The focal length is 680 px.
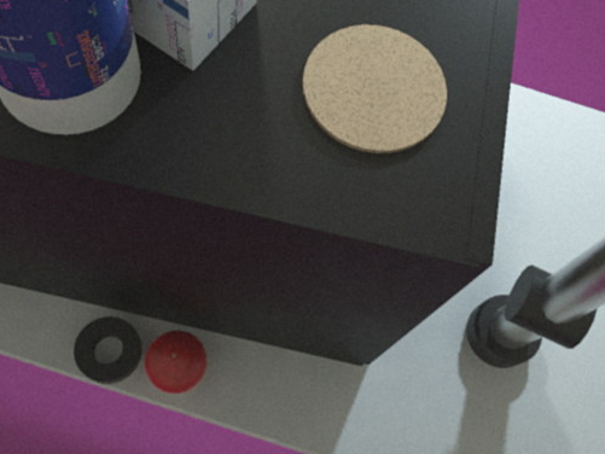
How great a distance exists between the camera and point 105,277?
0.63 metres

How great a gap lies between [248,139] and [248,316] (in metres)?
0.27

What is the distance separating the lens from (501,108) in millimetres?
452

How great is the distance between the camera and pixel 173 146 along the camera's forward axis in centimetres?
41.7

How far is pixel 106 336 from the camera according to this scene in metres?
0.74

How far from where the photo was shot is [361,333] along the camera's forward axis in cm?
62.5

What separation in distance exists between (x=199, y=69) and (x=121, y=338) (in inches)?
15.18

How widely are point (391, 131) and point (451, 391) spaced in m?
0.43

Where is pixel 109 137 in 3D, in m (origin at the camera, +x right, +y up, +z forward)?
(-0.118, 0.055, 0.415)

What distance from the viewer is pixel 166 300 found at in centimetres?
66.2

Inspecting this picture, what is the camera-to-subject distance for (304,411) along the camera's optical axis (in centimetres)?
74.0

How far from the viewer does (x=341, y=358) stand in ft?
2.44

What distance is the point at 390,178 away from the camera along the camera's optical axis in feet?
1.40

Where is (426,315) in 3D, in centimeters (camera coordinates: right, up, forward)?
(9.9, -7.0, 54.0)

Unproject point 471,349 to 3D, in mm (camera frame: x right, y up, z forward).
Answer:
(194, -141, 784)
